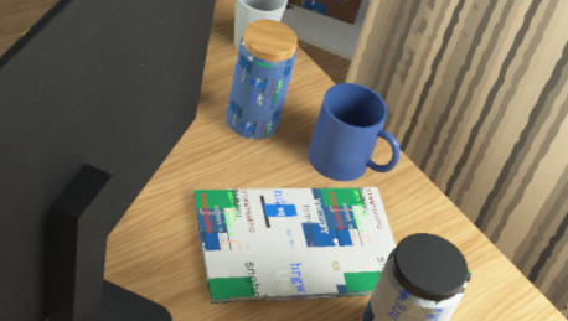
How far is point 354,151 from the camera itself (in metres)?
1.234

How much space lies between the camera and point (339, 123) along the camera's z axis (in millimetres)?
1206

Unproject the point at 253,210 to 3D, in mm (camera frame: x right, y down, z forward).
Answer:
(-37, 60, 1200)

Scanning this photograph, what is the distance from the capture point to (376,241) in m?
1.203

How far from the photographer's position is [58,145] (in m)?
0.772

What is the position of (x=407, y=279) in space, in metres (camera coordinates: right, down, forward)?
(0.124, 0.120, 0.988)

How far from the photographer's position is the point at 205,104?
1322 millimetres

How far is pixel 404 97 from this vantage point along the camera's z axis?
1765 millimetres

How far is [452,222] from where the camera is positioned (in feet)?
4.135

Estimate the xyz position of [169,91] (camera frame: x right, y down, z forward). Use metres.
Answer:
(-0.112, -0.068, 0.990)

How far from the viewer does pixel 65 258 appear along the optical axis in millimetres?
844

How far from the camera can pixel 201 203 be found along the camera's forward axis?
119.2 centimetres
